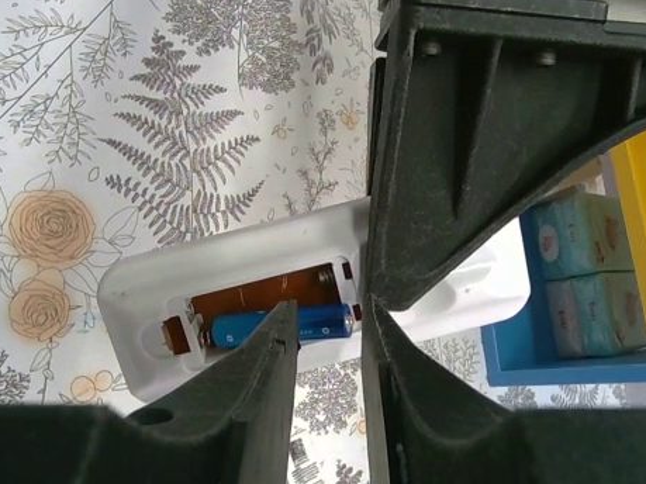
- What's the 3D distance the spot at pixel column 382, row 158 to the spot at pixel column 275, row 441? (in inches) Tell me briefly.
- I'd say 3.0 in.
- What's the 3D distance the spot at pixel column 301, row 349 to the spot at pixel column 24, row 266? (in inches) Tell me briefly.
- I'd say 6.5 in.
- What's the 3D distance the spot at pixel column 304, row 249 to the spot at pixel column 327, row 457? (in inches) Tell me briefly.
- I'd say 8.6 in.
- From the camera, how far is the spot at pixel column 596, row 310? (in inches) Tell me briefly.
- Approximately 18.3 in.
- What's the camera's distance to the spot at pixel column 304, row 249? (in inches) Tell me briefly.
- 6.4 in from the camera.
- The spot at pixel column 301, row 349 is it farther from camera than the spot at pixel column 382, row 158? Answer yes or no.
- Yes
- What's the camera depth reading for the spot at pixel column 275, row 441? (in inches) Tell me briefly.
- The camera is 4.0 in from the spot at pixel column 275, row 441.
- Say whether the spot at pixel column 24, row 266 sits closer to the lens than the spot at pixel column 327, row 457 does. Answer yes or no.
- Yes
